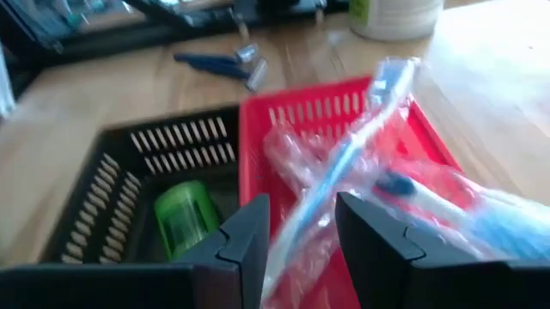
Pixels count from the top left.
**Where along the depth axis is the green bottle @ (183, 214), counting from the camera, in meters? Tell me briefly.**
About 0.181 m.

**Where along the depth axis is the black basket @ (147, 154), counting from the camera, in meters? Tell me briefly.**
About 0.223 m.

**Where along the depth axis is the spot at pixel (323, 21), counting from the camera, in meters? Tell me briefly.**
About 0.387 m.

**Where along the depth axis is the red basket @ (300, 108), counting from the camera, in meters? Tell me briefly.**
About 0.209 m.

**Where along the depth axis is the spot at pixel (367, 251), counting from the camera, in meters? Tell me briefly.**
About 0.077 m.

